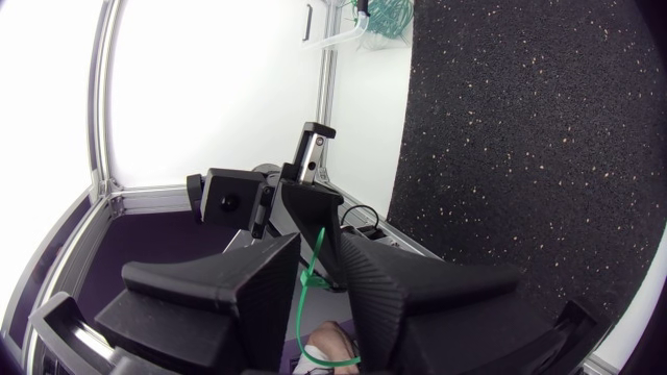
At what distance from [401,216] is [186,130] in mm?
652

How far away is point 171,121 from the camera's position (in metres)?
0.59

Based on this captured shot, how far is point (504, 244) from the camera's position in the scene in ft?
0.99

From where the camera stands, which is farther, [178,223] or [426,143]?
[178,223]

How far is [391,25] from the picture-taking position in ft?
1.45

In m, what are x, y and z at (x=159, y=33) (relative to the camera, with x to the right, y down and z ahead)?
(-0.487, -0.423, 0.482)

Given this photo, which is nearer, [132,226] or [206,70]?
[206,70]

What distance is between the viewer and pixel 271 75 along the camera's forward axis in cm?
70.1

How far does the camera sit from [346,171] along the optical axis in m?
0.74

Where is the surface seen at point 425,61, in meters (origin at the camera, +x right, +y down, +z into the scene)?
(0.214, -0.239, 0.424)

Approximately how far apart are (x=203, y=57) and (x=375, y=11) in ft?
1.64

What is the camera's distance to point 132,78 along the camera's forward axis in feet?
1.60

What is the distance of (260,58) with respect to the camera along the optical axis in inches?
26.21

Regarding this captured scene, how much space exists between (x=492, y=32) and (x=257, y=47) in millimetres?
644

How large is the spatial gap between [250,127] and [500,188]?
2.274 ft

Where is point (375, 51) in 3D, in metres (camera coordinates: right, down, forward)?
(0.141, -0.338, 0.570)

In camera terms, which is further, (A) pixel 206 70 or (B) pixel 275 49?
(B) pixel 275 49

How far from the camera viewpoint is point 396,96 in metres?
0.53

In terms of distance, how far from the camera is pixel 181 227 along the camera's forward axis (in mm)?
2066

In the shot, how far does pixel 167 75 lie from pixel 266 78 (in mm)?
319

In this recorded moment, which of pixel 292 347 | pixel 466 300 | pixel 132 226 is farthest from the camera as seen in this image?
pixel 132 226

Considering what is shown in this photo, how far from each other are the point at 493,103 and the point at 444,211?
22.7 cm

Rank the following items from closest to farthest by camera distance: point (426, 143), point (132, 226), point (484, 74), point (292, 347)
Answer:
1. point (484, 74)
2. point (426, 143)
3. point (292, 347)
4. point (132, 226)
